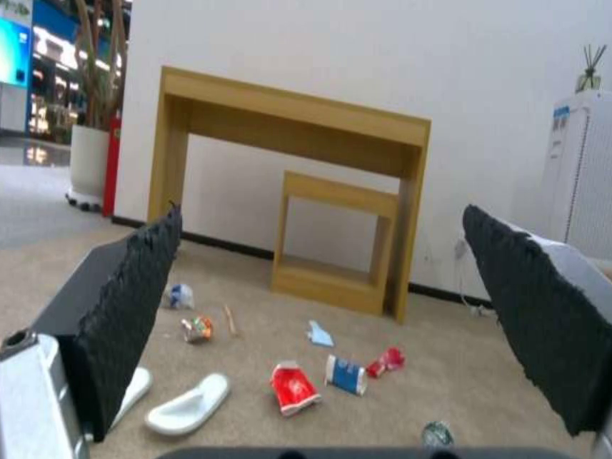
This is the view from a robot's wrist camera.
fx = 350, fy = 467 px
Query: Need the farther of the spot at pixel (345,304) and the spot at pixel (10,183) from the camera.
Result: The spot at pixel (10,183)
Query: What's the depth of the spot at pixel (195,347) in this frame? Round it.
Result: Approximately 1.1 meters
